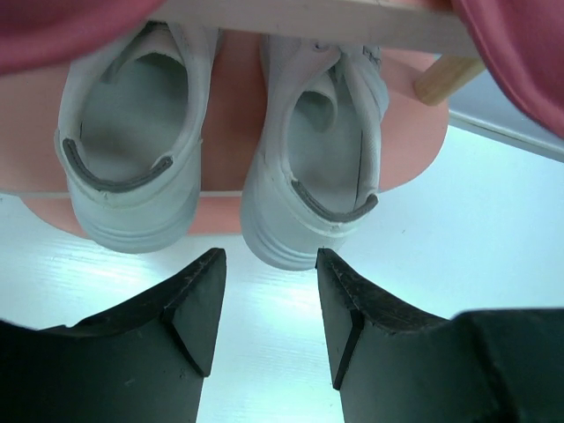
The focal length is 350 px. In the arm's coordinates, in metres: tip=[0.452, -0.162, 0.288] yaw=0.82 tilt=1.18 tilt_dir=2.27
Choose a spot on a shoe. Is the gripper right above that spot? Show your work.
Shoe: pixel (322, 193)
Going straight down, the gripper lands at: (213, 291)
Offset right in the image ≈ 0.030 m
Offset up in the image ≈ 0.035 m
Image right, in the arm's axes = (cos(yaw), sin(yaw)) = (cos(0.82), sin(0.82)) = (0.682, 0.731)
Image up, in the arm's axes = (-sin(yaw), cos(yaw)) = (-0.731, 0.682)
Move = offset right · image right + offset up · image up = 0.030 · (0.682, 0.731) + 0.035 · (-0.731, 0.682) = (-0.005, 0.046) m
Target = tip + move = (0.452, -0.162) + (-0.005, 0.046) = (0.447, -0.116) m
Length of the move = √((-0.005)² + 0.046²) = 0.046 m
Lined up (within 0.02 m)? 0.046 ≥ 0.02, so no
